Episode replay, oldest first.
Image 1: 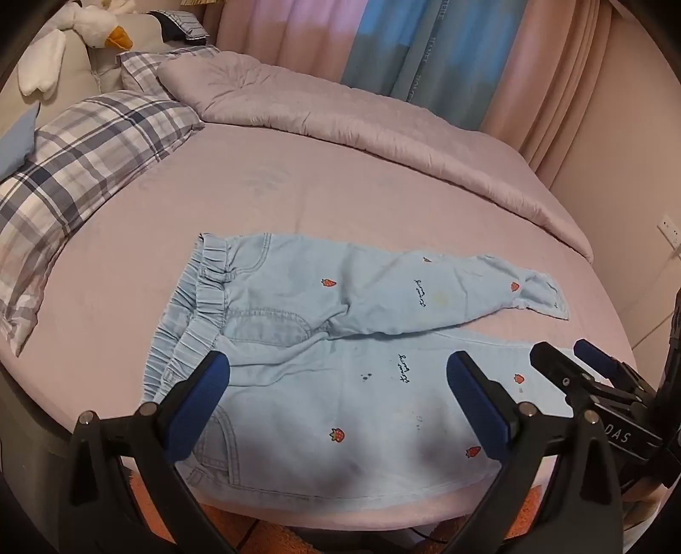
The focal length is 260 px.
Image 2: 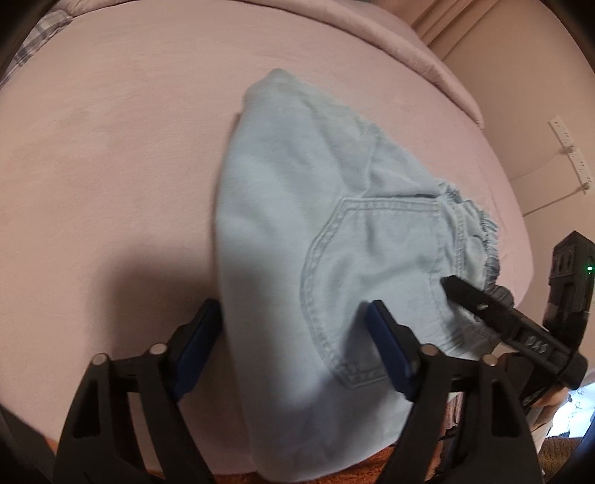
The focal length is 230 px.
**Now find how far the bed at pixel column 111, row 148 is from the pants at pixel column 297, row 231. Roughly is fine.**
approximately 12 cm

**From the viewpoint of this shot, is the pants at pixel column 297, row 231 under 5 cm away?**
no

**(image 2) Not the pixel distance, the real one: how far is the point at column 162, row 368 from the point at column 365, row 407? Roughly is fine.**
approximately 11 cm

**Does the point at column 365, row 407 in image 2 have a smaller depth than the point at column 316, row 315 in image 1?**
yes

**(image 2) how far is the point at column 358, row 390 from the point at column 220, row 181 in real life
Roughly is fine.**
approximately 14 cm

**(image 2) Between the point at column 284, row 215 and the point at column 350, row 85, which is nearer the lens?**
the point at column 284, row 215

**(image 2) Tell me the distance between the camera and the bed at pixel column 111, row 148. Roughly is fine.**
approximately 9 cm

